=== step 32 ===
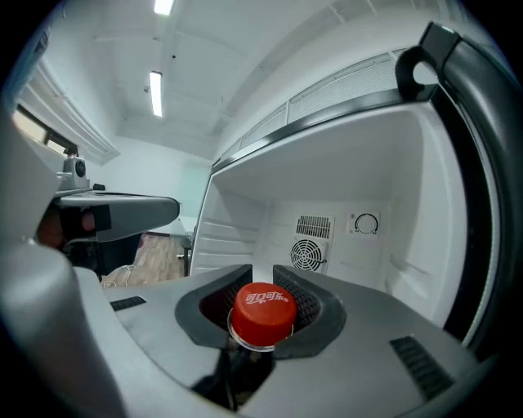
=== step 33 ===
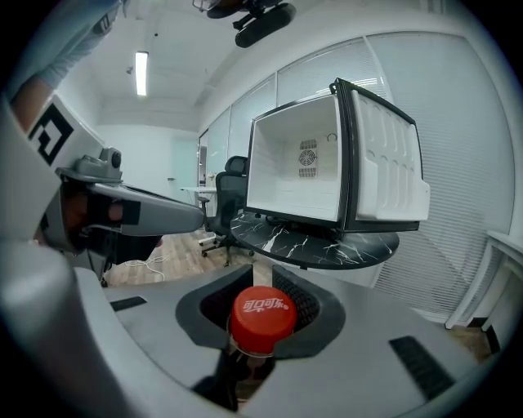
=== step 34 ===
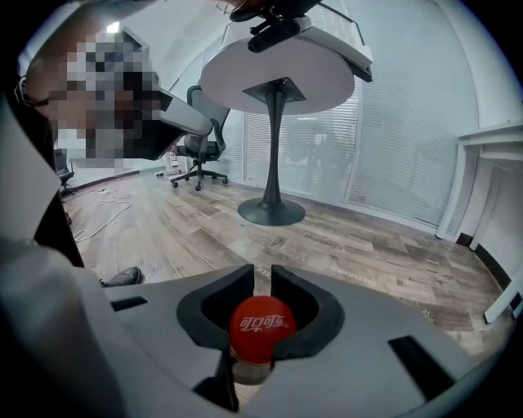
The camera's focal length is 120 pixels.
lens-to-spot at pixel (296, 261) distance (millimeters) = 386
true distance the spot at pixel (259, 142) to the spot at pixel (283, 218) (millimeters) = 845
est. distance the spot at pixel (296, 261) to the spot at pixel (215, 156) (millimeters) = 1229
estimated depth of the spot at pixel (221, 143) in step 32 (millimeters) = 2892
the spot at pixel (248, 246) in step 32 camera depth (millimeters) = 369
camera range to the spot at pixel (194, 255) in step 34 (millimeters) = 384
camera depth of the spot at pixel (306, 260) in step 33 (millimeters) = 249
